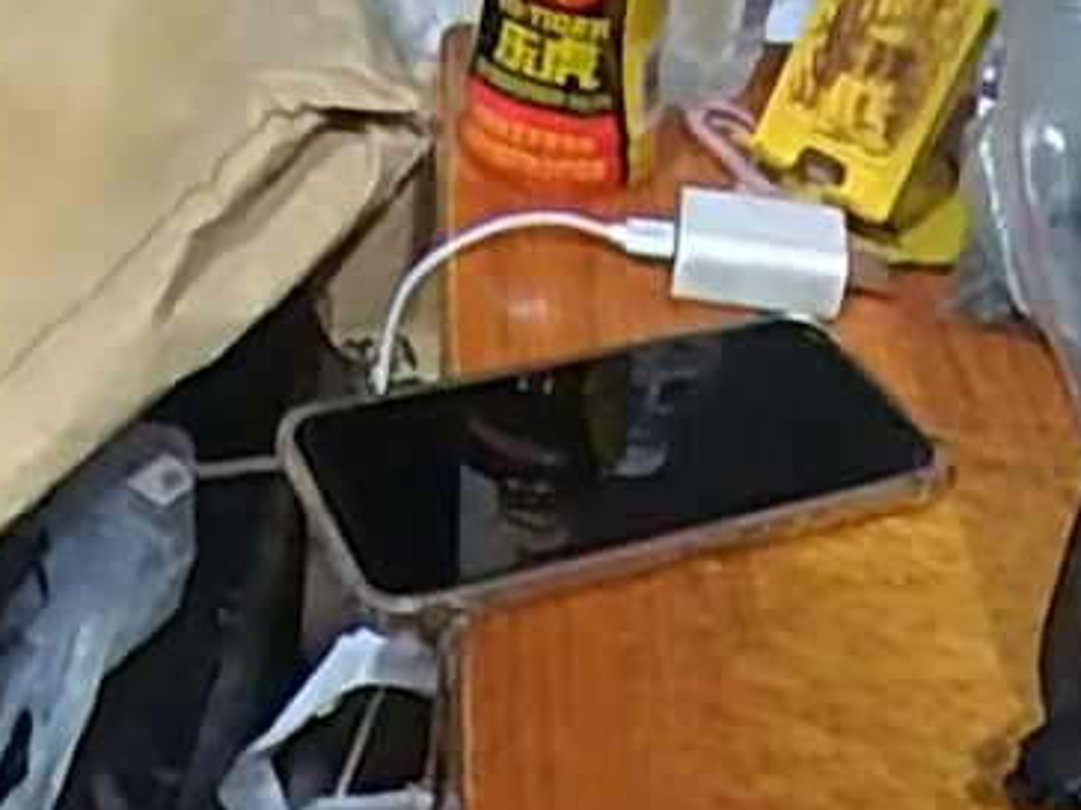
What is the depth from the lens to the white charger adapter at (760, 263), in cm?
58.5
